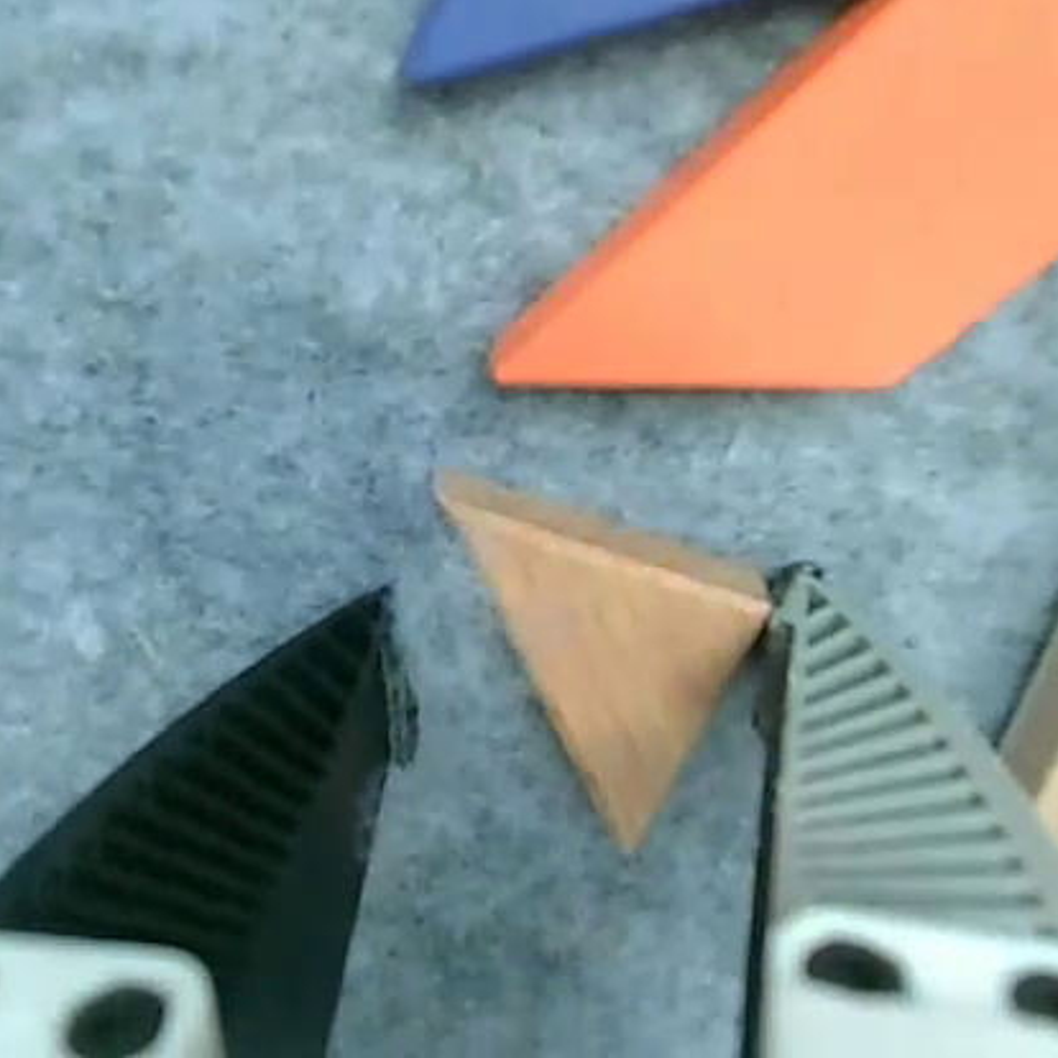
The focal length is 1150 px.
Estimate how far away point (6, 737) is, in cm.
12.5
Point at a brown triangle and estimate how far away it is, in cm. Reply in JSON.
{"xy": [612, 629], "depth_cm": 10.9}
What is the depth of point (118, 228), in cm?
9.9
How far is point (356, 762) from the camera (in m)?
0.108
